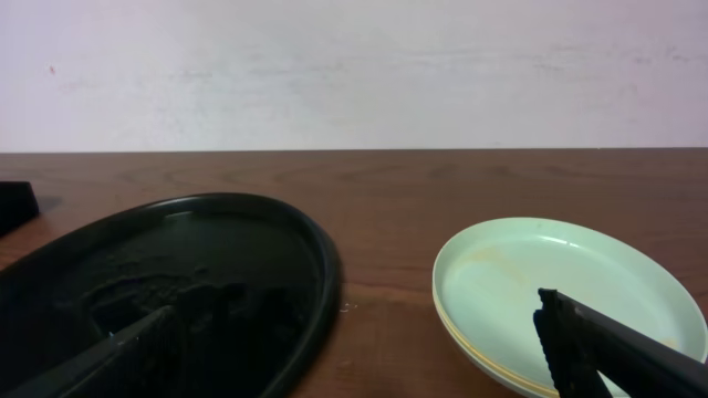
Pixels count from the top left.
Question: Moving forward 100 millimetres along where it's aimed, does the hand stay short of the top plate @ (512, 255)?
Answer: Yes

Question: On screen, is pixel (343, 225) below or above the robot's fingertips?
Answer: In the 2D image, pixel (343, 225) is above the robot's fingertips.

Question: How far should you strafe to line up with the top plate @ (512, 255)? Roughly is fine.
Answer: Best guess: 159 millimetres to the right.

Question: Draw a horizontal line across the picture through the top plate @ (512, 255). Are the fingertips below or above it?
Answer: In the picture, the fingertips are below the top plate @ (512, 255).

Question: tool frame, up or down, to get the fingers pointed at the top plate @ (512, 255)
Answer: It's down in the gripper's frame.

